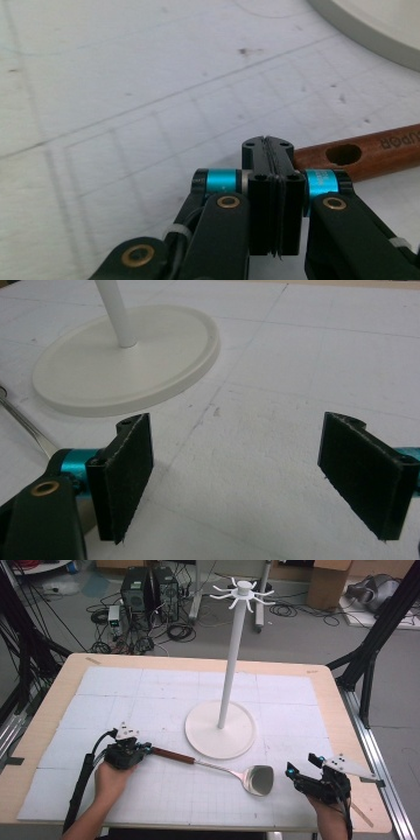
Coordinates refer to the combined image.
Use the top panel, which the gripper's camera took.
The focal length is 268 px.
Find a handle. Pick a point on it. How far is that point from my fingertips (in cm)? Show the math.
Where the fingertips would meet: pixel (262, 165), depth: about 11.4 cm
Handle: pixel (408, 144), depth: about 11.0 cm
Forward = object depth - fingertip depth = 11.0 - 11.4 = -0.4 cm
Right of the fingertips: about 6.0 cm
Down from the fingertips: about -0.9 cm
Straight-line distance = sqrt(forward^2 + right^2 + down^2) = sqrt((-0.4)^2 + 6.0^2 + (-0.9)^2) = 6.1 cm
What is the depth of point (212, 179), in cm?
8.1
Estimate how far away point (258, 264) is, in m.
0.096
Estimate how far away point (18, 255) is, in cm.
9.3
